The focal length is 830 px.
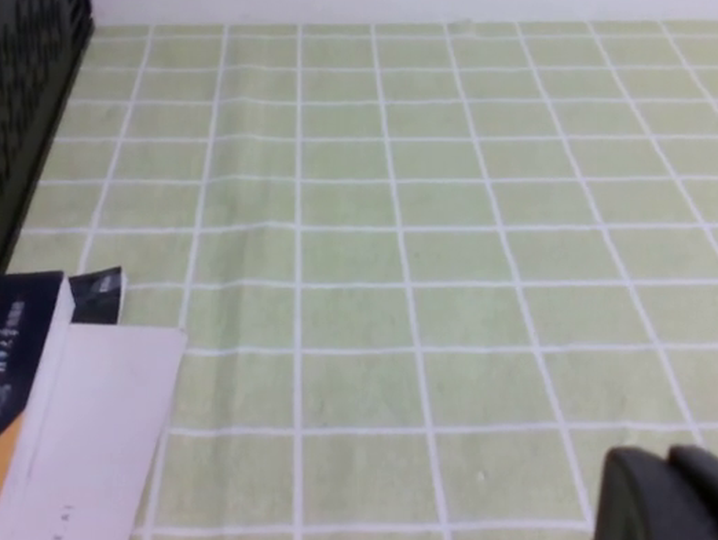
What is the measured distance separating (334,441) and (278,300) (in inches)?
3.00

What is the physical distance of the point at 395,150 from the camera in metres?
0.439

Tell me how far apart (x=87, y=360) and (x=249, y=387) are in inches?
2.43

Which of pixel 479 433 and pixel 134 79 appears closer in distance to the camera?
pixel 479 433

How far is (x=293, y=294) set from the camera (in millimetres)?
351

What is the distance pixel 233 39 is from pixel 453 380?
303 millimetres

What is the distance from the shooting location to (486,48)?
20.69 inches

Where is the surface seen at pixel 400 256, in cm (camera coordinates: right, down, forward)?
(1.9, -0.6, 37.4)

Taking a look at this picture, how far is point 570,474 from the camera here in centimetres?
29.1

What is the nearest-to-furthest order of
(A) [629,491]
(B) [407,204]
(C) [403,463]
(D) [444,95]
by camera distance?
(A) [629,491], (C) [403,463], (B) [407,204], (D) [444,95]

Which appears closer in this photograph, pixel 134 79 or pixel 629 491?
pixel 629 491

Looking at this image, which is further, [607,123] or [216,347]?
[607,123]

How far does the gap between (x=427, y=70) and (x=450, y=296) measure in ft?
0.649

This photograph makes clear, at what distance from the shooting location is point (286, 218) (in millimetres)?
391

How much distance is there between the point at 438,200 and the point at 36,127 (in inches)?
7.87

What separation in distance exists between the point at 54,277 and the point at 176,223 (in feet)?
0.261

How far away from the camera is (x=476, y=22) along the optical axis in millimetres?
554

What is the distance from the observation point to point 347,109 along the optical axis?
468 mm

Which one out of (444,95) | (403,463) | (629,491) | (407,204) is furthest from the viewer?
(444,95)

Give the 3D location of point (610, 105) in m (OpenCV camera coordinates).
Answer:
(0.141, -0.093, 0.480)

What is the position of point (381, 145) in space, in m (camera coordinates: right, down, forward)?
(0.012, -0.066, 0.443)

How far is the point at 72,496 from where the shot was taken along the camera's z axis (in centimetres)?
26.4

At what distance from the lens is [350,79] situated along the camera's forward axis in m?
0.494
